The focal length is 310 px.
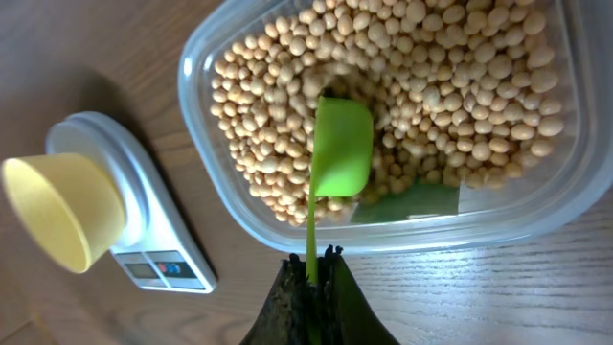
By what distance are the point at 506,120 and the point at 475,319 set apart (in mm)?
157

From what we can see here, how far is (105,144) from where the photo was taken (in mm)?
281

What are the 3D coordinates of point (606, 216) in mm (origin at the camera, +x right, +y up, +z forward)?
(149, -22, 151)

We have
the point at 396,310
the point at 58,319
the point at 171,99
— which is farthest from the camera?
the point at 58,319

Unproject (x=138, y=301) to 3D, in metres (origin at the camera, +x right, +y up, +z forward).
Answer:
(-0.252, -0.199, 0.470)

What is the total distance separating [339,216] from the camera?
6.06 inches

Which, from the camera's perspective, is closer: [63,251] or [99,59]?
[99,59]

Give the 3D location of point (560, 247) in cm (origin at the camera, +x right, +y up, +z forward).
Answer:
(13.9, -4.1, 16.6)

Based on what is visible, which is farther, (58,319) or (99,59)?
(58,319)

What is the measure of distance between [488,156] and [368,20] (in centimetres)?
7.1

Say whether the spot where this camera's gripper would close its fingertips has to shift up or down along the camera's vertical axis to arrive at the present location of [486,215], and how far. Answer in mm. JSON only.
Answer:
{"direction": "up", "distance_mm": 19}

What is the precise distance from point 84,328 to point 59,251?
49.7 cm

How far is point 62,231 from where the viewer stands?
0.325 metres

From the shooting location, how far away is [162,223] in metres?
0.305

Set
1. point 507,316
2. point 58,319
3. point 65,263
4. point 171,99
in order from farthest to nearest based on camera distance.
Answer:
point 58,319 > point 65,263 > point 171,99 > point 507,316

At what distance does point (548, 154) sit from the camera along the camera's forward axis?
10.4 centimetres

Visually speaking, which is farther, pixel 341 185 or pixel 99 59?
pixel 99 59

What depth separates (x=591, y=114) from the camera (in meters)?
0.086

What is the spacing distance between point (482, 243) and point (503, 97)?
54 mm

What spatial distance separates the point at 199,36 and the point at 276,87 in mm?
40

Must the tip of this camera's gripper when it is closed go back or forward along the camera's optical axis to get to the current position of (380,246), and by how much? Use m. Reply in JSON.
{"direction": "forward", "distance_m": 0.041}

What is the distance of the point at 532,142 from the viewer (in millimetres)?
111

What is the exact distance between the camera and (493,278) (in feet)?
0.625

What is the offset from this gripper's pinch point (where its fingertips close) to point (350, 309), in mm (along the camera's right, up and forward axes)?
(10, 7, -32)

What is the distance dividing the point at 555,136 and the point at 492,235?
0.128 ft

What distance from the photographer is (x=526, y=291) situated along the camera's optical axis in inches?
7.23

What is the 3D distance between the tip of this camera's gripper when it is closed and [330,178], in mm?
47
